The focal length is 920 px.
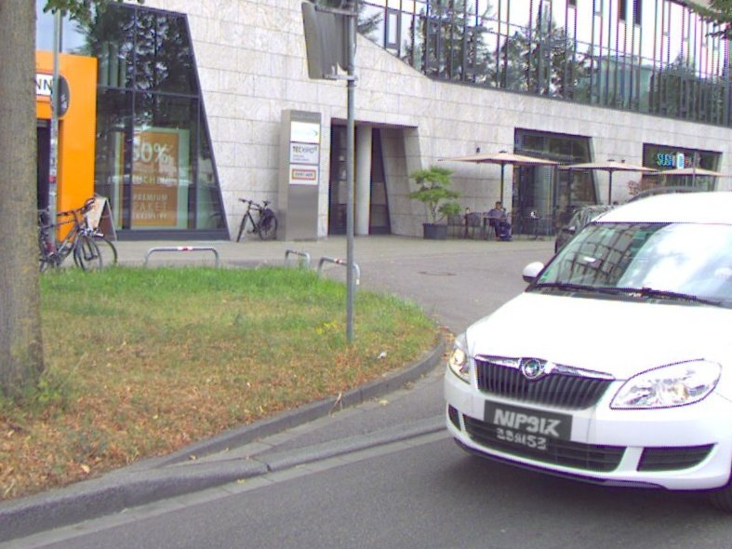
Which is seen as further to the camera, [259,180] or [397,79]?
[397,79]

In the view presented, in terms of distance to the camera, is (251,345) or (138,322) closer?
(251,345)

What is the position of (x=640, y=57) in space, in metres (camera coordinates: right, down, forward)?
(11.33, -8.80, 40.14)

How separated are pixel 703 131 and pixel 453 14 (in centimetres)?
1875

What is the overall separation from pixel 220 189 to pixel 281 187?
1.90m

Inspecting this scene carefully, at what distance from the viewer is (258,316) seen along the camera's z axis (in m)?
9.71

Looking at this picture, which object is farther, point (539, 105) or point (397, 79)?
point (539, 105)

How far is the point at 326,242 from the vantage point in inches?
950

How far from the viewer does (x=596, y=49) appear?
37.6 metres

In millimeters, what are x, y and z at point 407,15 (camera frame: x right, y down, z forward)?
(1314, -8130, 30088)

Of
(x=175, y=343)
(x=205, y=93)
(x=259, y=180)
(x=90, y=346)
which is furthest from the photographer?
(x=259, y=180)

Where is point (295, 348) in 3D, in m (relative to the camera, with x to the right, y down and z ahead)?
(-0.63, 0.62, 8.13)

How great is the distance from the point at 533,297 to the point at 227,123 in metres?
18.7

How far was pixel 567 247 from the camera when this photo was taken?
20.6 ft

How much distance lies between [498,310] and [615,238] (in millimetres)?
1869

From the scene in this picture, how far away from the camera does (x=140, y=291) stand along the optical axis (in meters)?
11.5

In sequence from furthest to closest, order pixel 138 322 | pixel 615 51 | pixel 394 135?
pixel 615 51
pixel 394 135
pixel 138 322

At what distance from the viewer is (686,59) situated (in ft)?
143

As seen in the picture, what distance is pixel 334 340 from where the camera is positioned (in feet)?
27.9

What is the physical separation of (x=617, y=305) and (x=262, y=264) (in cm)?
1130

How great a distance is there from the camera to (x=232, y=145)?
23.5 metres

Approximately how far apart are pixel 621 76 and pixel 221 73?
70.6ft

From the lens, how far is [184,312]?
32.5 ft
